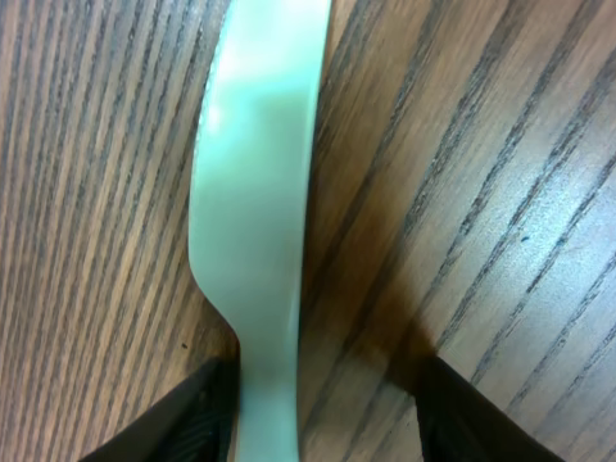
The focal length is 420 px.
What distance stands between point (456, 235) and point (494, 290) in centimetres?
1.6

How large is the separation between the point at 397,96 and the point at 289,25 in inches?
0.89

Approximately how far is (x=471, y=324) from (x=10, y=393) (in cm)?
11.6

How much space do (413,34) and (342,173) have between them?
28 mm

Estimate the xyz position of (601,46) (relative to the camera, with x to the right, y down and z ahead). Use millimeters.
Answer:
(50, -32, 69)

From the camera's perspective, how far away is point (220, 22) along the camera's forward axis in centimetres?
7.3

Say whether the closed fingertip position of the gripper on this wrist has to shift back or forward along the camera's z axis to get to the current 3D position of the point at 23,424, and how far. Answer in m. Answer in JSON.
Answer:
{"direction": "forward", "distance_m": 0.018}

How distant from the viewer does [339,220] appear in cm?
8.4

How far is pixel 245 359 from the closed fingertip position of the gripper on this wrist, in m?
0.017

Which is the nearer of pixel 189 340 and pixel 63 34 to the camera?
pixel 63 34

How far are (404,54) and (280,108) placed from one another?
0.024 m

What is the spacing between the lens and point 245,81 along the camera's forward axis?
74 millimetres

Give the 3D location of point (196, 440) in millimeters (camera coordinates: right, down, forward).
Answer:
(-19, 37, 73)

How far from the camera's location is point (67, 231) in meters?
0.091

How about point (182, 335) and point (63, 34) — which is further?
point (182, 335)

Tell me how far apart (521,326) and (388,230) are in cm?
3.7

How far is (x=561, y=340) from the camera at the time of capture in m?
0.090

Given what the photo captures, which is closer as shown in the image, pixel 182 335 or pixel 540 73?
pixel 540 73

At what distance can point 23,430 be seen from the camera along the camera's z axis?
0.113 metres

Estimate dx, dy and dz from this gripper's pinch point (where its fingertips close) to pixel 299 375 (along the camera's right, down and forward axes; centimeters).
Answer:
(-0.4, 0.0, 0.4)

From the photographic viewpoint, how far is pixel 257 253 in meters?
0.085

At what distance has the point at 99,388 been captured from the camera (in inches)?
4.16

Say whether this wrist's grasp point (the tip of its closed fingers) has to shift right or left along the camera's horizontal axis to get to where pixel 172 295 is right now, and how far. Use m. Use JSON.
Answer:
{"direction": "left", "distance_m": 0.032}

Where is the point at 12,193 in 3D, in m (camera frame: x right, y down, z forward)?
(-0.063, -0.008, 0.089)

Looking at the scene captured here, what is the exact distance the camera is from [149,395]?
105 mm
